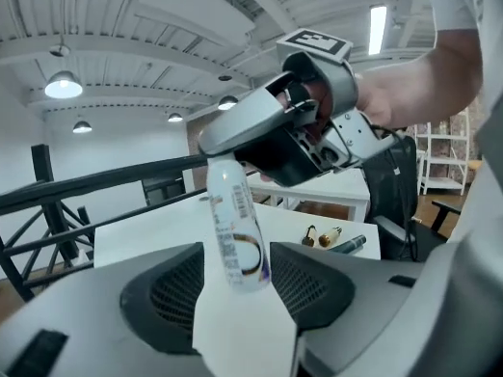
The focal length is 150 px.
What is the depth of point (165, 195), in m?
6.106
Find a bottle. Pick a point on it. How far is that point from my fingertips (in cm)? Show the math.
Where the fingertips would meet: at (243, 236), depth: about 11.0 cm
Bottle: at (237, 228), depth: about 11.9 cm
Forward = object depth - fingertip depth = 11.9 - 11.0 = 0.9 cm
Right of the fingertips: about -0.4 cm
Down from the fingertips: about -0.2 cm
Distance = sqrt(forward^2 + right^2 + down^2) = sqrt(0.9^2 + (-0.4)^2 + (-0.2)^2) = 1.0 cm
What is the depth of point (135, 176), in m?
0.619
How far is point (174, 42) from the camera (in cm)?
203.8
